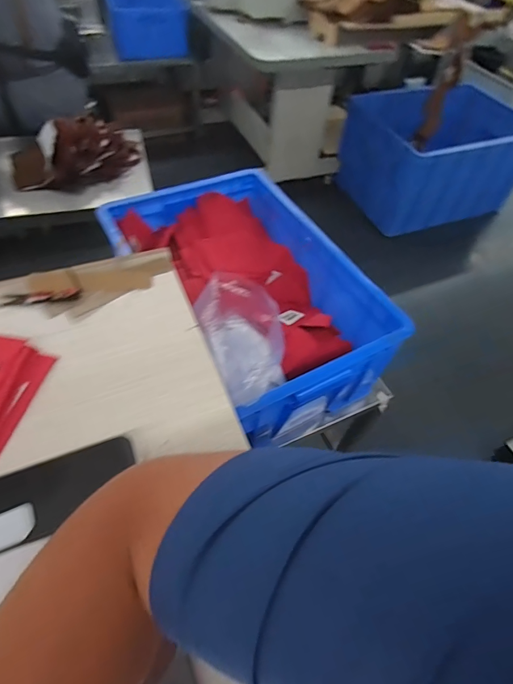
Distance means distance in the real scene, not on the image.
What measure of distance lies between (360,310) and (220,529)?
0.565 meters

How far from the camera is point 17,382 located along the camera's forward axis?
0.451 metres

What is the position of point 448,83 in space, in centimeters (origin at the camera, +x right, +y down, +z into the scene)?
(88.1, -118.9, 179.4)

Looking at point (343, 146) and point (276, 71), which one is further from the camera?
point (343, 146)

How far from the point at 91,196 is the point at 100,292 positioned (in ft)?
3.150

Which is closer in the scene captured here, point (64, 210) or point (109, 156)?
point (109, 156)

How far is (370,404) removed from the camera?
2.570ft

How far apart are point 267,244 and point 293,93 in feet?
4.384

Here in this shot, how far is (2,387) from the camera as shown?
0.443 meters

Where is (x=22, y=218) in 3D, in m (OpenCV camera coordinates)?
(-0.962, -0.507, 1.602)

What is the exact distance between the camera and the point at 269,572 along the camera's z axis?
0.169m

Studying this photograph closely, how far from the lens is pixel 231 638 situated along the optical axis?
0.576 ft

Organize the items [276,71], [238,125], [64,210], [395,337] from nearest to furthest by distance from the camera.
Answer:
[395,337], [64,210], [276,71], [238,125]

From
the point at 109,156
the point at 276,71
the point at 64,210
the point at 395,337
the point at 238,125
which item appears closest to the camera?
the point at 395,337

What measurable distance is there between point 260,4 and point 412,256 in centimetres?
140.2

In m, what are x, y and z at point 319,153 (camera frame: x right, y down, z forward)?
(0.326, -0.982, 2.029)

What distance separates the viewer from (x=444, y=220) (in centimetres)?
198.2

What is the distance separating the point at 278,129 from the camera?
1.882 m

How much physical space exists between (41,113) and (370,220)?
1541 mm

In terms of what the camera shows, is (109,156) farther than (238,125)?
No

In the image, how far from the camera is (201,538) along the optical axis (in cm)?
19.8

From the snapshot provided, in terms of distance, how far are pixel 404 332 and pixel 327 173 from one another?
1723 millimetres

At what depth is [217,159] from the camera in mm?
2415
